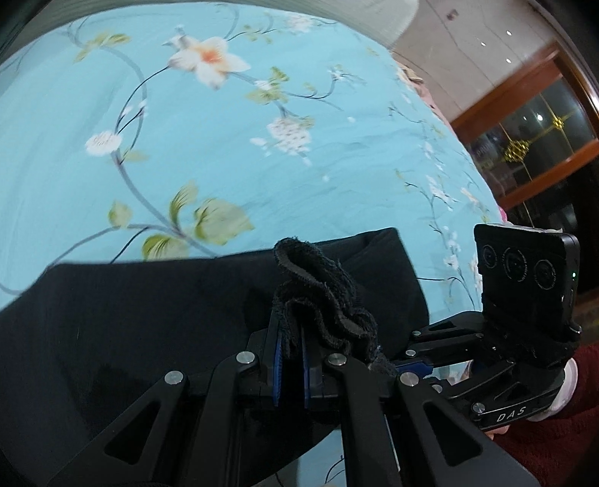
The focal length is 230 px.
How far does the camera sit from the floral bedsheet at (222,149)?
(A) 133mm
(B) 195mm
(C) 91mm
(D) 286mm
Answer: (B)
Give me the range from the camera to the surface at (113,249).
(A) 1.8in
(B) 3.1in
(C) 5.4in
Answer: (C)
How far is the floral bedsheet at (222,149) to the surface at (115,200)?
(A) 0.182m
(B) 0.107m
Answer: (B)
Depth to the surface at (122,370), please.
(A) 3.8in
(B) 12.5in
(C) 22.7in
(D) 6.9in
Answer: (A)
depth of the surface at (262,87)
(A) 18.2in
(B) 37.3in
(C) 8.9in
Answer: (C)
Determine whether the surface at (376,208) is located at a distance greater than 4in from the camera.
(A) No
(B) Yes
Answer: (B)
